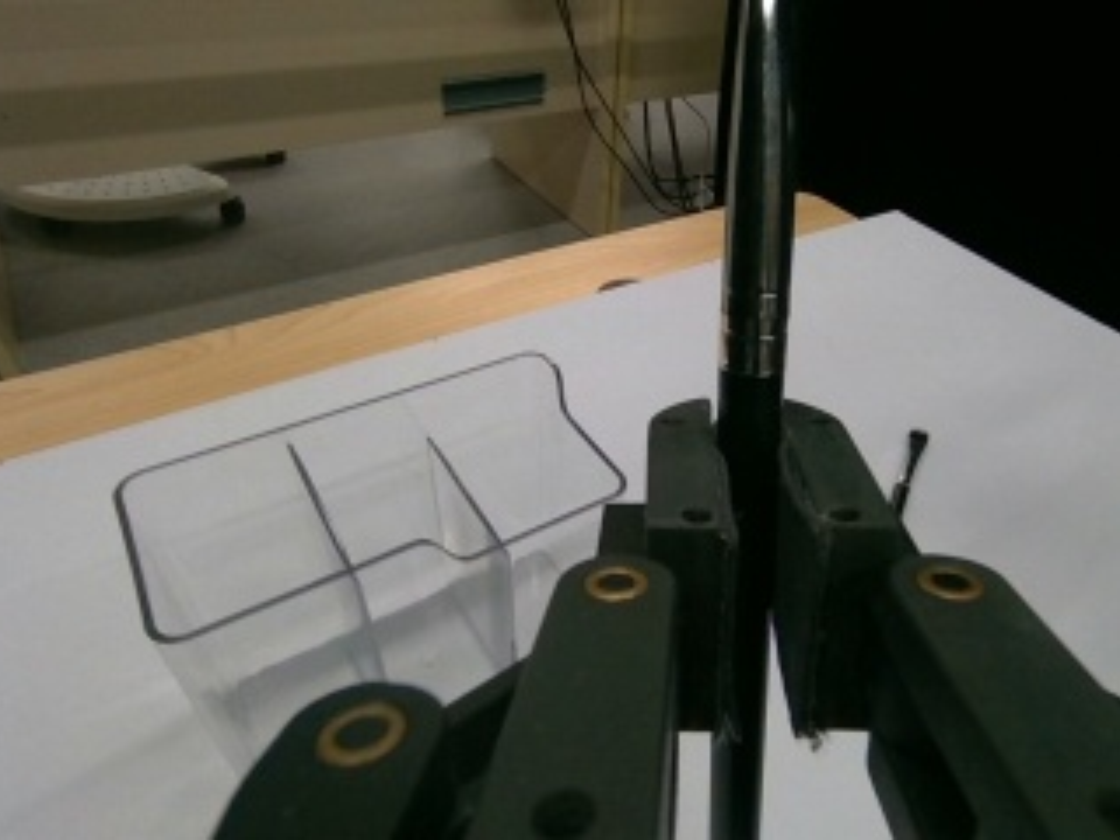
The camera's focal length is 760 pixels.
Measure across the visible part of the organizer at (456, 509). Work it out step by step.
Real span ~ 12.8 cm
Edges: (147, 635), (622, 476)
Span in pixels = sqrt((622 - 147)**2 + (635 - 476)**2) = 501 px
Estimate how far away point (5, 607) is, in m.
0.278
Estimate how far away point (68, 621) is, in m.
0.276
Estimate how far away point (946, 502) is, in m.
0.369
